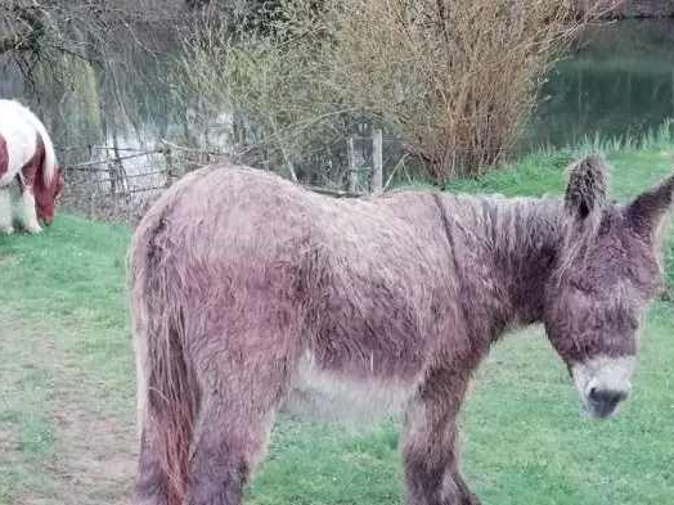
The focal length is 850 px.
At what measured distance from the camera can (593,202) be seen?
2.86 metres

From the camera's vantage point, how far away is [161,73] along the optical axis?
17575mm

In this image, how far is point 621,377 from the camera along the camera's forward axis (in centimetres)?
285

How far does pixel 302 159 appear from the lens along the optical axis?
545 inches

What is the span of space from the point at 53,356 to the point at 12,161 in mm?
2978

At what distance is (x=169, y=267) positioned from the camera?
8.69 ft

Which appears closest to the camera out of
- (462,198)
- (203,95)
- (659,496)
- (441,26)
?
(462,198)

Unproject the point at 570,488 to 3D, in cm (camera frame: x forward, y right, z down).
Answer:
(420, 115, 116)

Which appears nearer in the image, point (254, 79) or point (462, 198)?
point (462, 198)

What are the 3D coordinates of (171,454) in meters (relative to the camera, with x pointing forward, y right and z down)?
(2.79, -0.54, 0.66)

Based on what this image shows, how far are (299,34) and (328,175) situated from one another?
2330 millimetres

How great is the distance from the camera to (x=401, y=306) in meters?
2.84

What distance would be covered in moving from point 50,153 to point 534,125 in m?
11.7

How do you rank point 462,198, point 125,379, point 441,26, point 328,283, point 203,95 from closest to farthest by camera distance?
point 328,283 < point 462,198 < point 125,379 < point 441,26 < point 203,95

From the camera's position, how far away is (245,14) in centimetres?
1535

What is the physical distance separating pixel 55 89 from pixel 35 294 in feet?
30.6

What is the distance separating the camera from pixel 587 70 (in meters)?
24.4

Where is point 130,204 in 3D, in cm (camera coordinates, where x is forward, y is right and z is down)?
(1253, -304, -70)

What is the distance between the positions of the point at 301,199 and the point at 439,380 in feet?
2.79

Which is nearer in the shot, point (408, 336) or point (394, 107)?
point (408, 336)

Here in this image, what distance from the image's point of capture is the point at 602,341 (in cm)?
286

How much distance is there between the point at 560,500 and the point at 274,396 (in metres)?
2.02

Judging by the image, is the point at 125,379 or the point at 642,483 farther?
the point at 125,379
